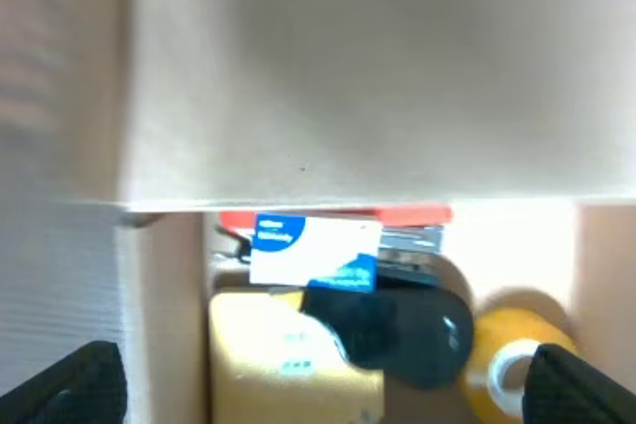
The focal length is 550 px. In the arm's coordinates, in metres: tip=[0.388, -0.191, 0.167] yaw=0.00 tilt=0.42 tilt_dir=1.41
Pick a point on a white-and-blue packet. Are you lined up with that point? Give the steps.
White-and-blue packet: at (307, 250)
Where the gripper would land: (293, 245)
Gap right in the picture ≈ 0.005 m
Gap up in the picture ≈ -0.002 m
Picture right, in the arm's axes = (cos(yaw), sin(yaw)) = (cos(0.00), sin(0.00)) = (1.000, 0.000)
Picture up, in the arm's axes = (-sin(yaw), cos(yaw)) = (0.000, 1.000)
Move = gap right · picture right + gap up · picture up = 0.005 · (1.000, 0.000) + (-0.002) · (0.000, 1.000) = (0.005, -0.002) m
Goal = tip + move = (0.388, -0.191) + (0.005, -0.002) = (0.393, -0.193) m
Distance to move = √(0.005² + (-0.002)²) = 0.005 m
Lined up (within 0.02 m)? 0.005 < 0.02, so yes
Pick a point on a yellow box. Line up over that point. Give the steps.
Yellow box: at (268, 380)
Where the gripper would land: (293, 245)
Gap right in the picture ≈ -0.011 m
Gap up in the picture ≈ -0.068 m
Picture right, in the arm's axes = (cos(yaw), sin(yaw)) = (cos(0.00), sin(0.00)) = (1.000, 0.000)
Picture up, in the arm's axes = (-sin(yaw), cos(yaw)) = (0.000, 1.000)
Move = gap right · picture right + gap up · picture up = -0.011 · (1.000, 0.000) + (-0.068) · (0.000, 1.000) = (-0.011, -0.068) m
Goal = tip + move = (0.388, -0.191) + (-0.011, -0.068) = (0.377, -0.259) m
Distance to move = √((-0.011)² + (-0.068)²) = 0.069 m
Already lined up (within 0.02 m)? 0.069 ≥ 0.02, so no
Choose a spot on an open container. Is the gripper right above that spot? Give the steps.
Open container: at (160, 357)
Where the gripper would land: (293, 245)
Gap right in the picture ≈ -0.047 m
Gap up in the picture ≈ -0.032 m
Picture right, in the arm's axes = (cos(yaw), sin(yaw)) = (cos(0.00), sin(0.00)) = (1.000, 0.000)
Picture up, in the arm's axes = (-sin(yaw), cos(yaw)) = (0.000, 1.000)
Move = gap right · picture right + gap up · picture up = -0.047 · (1.000, 0.000) + (-0.032) · (0.000, 1.000) = (-0.047, -0.032) m
Goal = tip + move = (0.388, -0.191) + (-0.047, -0.032) = (0.341, -0.223) m
Distance to move = √((-0.047)² + (-0.032)²) = 0.057 m
Lined up (within 0.02 m)? 0.057 ≥ 0.02, so no
